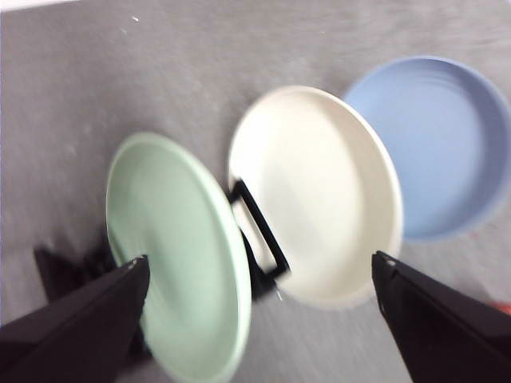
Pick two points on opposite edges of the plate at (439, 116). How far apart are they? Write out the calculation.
Actual size ≈ 18.2 cm
Edges: (406, 58), (479, 221)
Apparent size = √((479 - 406)² + (221 - 58)²) = 179 px
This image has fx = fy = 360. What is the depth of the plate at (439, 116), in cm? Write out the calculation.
Distance from the camera = focal length × actual size / apparent size = 360 × 18.2 / 179 = 36.6 cm
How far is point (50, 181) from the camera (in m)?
0.411
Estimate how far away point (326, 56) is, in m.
0.577
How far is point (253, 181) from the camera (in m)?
0.390
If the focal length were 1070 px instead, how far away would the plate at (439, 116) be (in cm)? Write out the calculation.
Distance from the camera = focal length × actual size / apparent size = 1070 × 18.2 / 179 = 108.8 cm
